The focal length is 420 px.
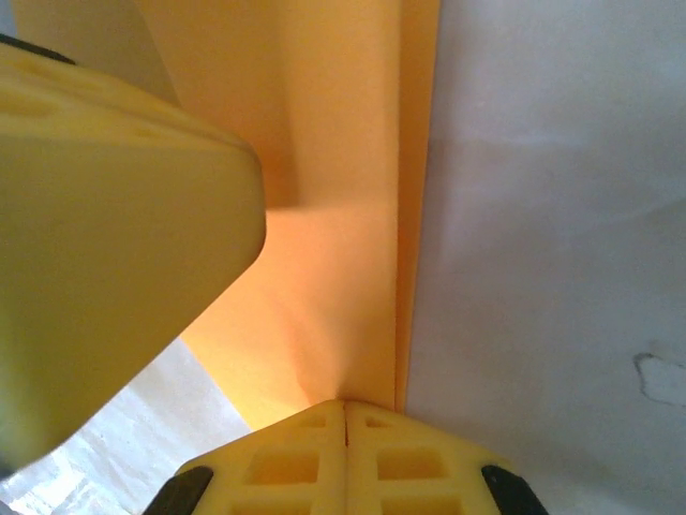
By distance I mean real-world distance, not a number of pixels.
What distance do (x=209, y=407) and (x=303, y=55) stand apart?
9.3 centimetres

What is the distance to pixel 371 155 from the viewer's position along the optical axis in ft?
0.216

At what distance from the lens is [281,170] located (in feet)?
0.248

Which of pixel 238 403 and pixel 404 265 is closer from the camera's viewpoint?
pixel 404 265

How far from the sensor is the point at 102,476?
17.0 cm

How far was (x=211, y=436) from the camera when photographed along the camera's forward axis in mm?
121

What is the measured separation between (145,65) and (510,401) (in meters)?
0.094

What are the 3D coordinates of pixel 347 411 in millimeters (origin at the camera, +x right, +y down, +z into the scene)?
(1, 30, 84)

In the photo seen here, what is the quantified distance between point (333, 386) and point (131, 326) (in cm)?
5.2

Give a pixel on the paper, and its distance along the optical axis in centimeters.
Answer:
[333,215], 7.3 centimeters

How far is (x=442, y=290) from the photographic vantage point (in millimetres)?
71

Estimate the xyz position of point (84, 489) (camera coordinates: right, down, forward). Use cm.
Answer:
(-11.5, 10.1, 18.4)

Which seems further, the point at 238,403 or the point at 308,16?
the point at 238,403

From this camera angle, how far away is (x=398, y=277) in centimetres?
7.2

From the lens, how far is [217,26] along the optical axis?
0.234 feet

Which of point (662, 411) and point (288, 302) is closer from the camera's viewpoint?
point (662, 411)

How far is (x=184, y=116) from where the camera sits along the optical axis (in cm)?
6.1
